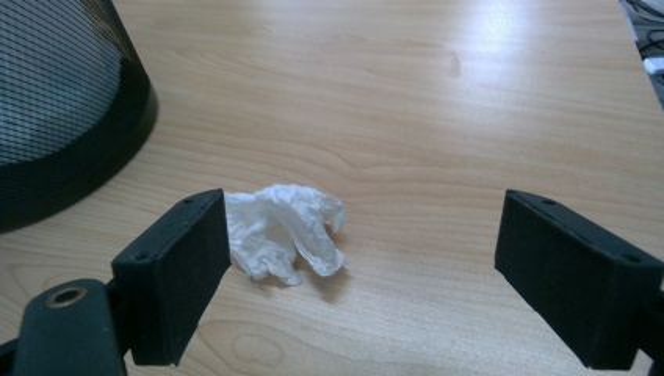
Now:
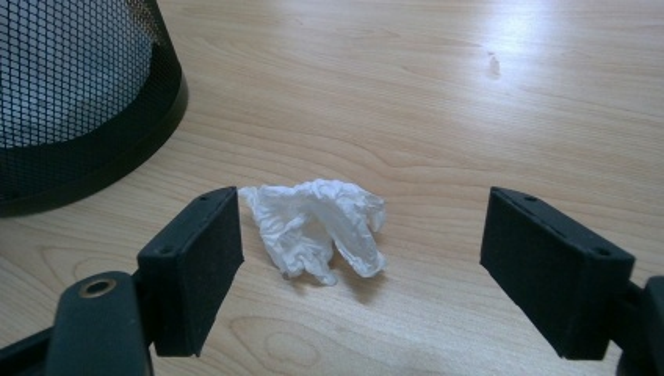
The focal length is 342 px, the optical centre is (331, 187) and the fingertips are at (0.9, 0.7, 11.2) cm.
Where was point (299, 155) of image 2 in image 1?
[266, 161]
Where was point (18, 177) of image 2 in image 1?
out of view
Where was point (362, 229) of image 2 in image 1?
[318, 230]
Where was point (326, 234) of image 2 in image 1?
[289, 236]
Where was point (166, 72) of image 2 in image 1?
[135, 87]
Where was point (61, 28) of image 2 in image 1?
[24, 46]
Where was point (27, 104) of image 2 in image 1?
out of view
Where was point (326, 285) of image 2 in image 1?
[291, 286]
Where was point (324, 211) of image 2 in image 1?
[283, 215]
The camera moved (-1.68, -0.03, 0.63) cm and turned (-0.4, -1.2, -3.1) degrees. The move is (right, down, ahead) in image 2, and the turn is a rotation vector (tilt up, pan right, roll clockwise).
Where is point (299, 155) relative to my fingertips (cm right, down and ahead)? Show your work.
Match in image 1: (266, 161)
Lens distortion: small
With the camera's turn undone = (266, 161) rotated by (0.4, 1.2, 3.1) degrees = (275, 155)
Parallax in x = 275 - 299 = -24 px
Pixels from centre = 275 - 331 = -56 px
Depth = (focal length * move right - pixels from centre * move ahead) / parallax = (342 * (-1.68) - (-56) * 0.63) / (-24) = (-574.56 - (-35.28)) / (-24) = -539.28 / (-24) = 22.5 cm
Right of the camera = (x - centre x) * depth / focal length = (299 - 331) * 22.5 / 342 = -2.1 cm
Down from the camera = (y - centre y) * depth / focal length = (155 - 187) * 22.5 / 342 = -2.1 cm
From the fingertips = (right, down, depth) - fingertips = (-2.1, -2.1, 22.5) - (0.9, 0.7, 11.2) = (-3.0, -2.8, 11.3) cm
If I closed now, would that point be between the fingertips? no
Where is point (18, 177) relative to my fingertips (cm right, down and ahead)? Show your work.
Match in image 1: out of view, so can't triangulate
Depth by eye ≈ 20.9 cm
Right of the camera ≈ -19.4 cm
Down from the camera ≈ -0.6 cm
From the fingertips = (right, down, depth) - fingertips = (-19.4, -0.6, 20.9) - (0.9, 0.7, 11.2) = (-20.3, -1.3, 9.7) cm
If I closed now, would that point be between the fingertips? no
